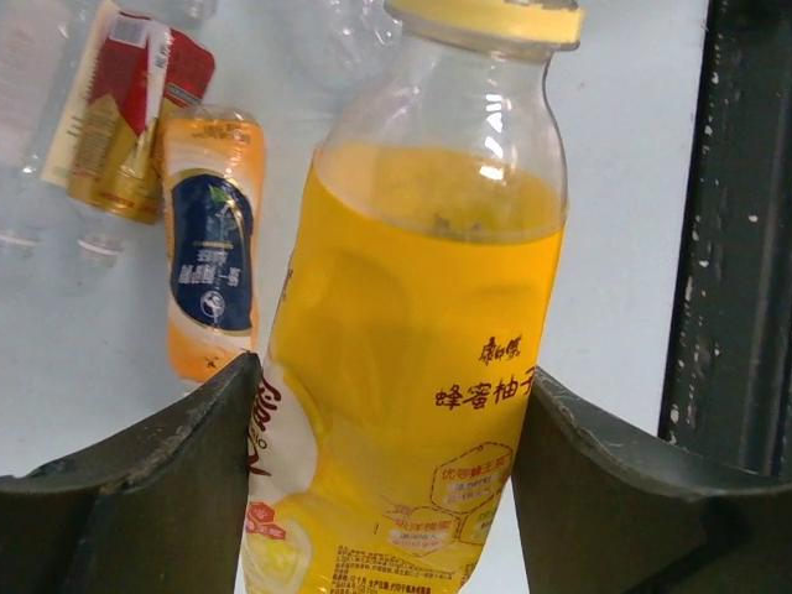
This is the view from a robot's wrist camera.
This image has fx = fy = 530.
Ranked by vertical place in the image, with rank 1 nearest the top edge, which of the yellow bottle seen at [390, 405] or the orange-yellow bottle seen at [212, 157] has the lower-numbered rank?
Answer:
the orange-yellow bottle
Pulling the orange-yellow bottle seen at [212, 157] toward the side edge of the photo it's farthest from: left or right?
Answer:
right
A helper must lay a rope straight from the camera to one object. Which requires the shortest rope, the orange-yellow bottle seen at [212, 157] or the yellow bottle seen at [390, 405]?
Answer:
the yellow bottle
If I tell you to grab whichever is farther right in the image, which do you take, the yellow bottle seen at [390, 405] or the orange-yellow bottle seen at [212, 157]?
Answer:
the yellow bottle
